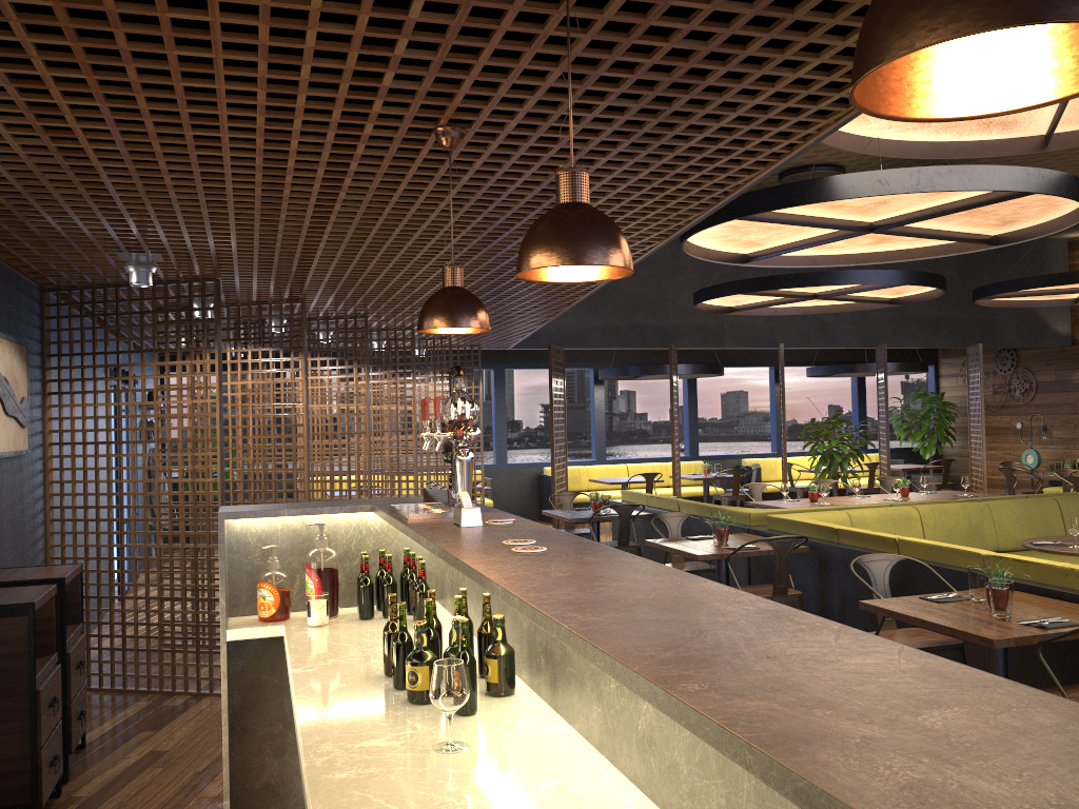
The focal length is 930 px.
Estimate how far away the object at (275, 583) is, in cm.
380.5
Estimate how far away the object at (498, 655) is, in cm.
269.3
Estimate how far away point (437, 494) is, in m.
3.705
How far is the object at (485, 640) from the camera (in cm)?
287.8
